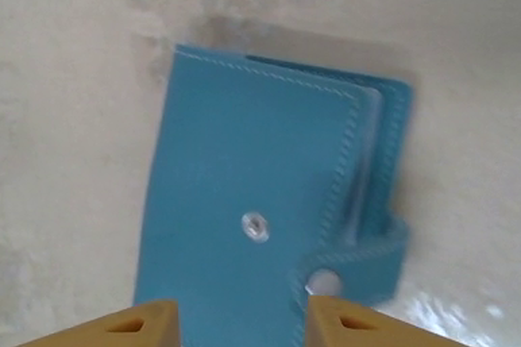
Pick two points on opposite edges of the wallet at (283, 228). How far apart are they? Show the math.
Real span ≈ 9.1 cm
Edge pixels: (144, 205), (404, 248)
Apparent span = √((404 − 144)² + (248 − 205)²) = 264 px
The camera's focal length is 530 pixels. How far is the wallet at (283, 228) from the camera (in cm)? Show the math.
Distance = focal length × real span ÷ apparent span = 530 × 9.1 ÷ 264 = 18.3 cm
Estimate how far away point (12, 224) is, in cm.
24.2
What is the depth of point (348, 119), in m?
0.160
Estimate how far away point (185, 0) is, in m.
0.197
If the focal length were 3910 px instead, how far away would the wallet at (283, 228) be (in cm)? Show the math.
Distance = focal length × real span ÷ apparent span = 3910 × 9.1 ÷ 264 = 134.8 cm
